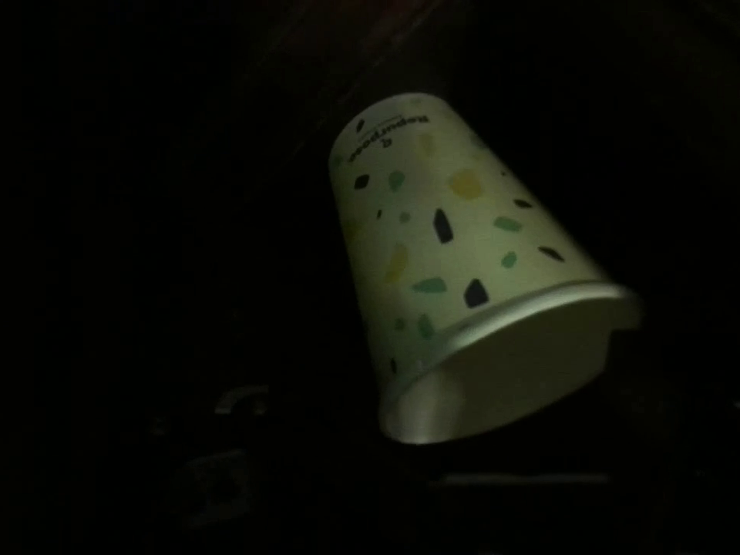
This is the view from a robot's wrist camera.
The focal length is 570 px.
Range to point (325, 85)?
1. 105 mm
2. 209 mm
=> 2.
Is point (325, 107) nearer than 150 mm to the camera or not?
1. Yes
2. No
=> 2.
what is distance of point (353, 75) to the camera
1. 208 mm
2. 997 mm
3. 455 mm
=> 1.
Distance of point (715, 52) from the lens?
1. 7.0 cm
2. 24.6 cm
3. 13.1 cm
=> 3.
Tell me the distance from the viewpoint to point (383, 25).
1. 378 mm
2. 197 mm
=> 2.
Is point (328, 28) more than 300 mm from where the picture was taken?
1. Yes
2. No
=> 2.
